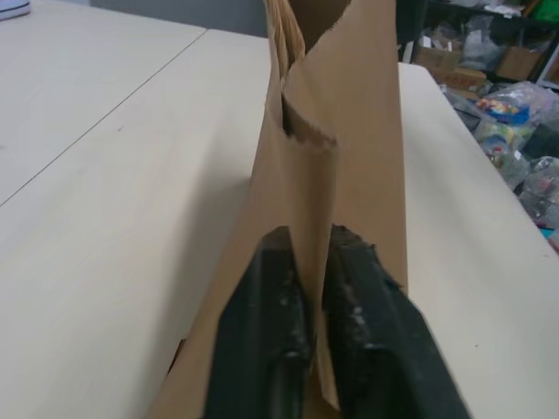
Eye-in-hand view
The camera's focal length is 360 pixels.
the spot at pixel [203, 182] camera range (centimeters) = 27.4
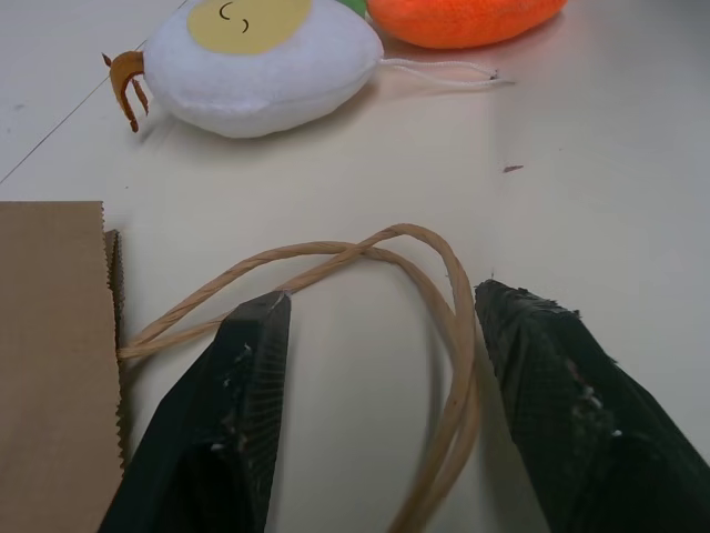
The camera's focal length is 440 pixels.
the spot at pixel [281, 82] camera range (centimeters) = 15.6
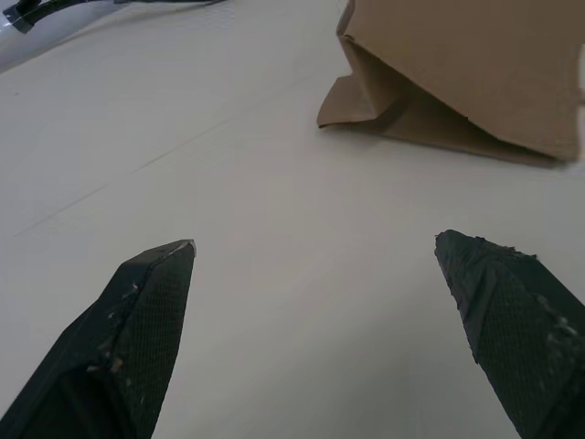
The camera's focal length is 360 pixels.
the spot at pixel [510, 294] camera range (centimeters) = 7.0
